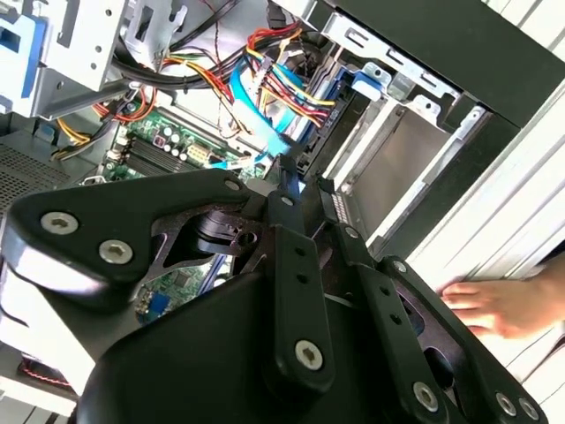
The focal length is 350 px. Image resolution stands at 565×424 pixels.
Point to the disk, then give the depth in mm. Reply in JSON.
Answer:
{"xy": [333, 133], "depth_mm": 219}

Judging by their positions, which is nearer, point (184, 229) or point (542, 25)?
point (184, 229)

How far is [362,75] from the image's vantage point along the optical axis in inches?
7.80

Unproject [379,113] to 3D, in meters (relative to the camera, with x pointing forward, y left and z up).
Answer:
(0.212, -0.060, 0.059)

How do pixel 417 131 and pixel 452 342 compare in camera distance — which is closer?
pixel 452 342

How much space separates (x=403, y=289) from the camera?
11.4cm

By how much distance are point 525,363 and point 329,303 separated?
61.2 cm

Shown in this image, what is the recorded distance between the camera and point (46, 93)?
0.217 m

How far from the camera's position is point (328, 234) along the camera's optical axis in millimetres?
132

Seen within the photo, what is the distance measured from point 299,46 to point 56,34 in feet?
0.544

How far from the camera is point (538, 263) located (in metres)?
0.434

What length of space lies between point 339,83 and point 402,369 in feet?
0.573

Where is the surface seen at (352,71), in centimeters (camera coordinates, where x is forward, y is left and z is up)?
(19.9, -4.1, 7.9)

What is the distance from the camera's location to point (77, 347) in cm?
6.1

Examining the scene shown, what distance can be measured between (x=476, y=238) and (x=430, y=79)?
29.9 centimetres

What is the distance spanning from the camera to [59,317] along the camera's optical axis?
0.205ft

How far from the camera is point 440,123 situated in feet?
0.661

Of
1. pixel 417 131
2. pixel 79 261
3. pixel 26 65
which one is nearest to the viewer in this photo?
pixel 79 261
